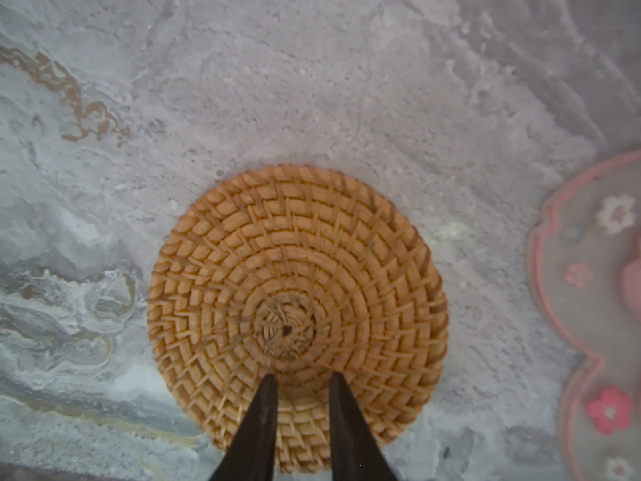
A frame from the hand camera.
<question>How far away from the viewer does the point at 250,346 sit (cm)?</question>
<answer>9.9 cm</answer>
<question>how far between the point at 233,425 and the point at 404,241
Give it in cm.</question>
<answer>9.1 cm</answer>
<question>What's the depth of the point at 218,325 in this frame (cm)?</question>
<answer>9.8 cm</answer>
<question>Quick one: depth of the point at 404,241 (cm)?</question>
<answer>9.2 cm</answer>
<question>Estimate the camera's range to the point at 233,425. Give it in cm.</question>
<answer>10.3 cm</answer>
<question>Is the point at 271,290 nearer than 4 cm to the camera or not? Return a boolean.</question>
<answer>false</answer>
